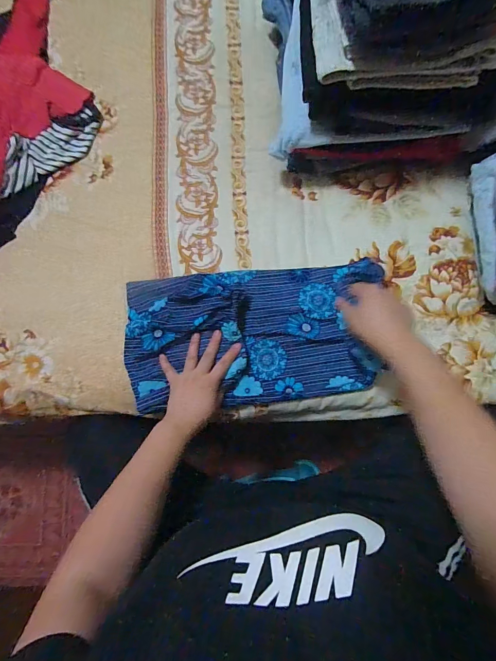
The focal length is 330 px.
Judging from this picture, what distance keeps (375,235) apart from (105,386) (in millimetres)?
520

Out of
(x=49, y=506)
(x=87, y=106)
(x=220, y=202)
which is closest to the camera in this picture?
(x=220, y=202)

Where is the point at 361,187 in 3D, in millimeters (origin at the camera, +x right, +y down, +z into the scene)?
(197, -248, 573)

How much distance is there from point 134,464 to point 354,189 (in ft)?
1.83

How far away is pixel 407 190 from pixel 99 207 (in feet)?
1.78

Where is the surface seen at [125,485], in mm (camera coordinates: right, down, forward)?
(-149, 189, 390)

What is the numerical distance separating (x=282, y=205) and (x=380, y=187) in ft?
0.56

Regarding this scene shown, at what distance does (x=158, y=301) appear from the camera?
52.9 cm

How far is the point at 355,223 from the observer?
0.56m

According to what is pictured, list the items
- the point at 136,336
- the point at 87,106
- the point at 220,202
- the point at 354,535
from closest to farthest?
the point at 354,535 → the point at 136,336 → the point at 220,202 → the point at 87,106

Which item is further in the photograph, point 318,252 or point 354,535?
point 318,252

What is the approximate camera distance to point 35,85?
63.0 centimetres

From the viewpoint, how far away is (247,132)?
606mm

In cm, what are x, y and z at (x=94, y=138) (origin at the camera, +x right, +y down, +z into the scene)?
(-29.6, -37.1, 63.4)

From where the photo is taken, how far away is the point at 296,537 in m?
0.25

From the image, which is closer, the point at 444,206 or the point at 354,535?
the point at 354,535

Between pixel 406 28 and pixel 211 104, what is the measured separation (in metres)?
0.34

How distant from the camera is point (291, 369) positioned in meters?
0.53

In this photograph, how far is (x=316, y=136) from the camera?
1.670 feet

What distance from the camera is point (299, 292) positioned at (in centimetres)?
52.9

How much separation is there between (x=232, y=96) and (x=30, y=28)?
44.3cm

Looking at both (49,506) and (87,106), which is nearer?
(87,106)

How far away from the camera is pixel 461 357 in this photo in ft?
1.66
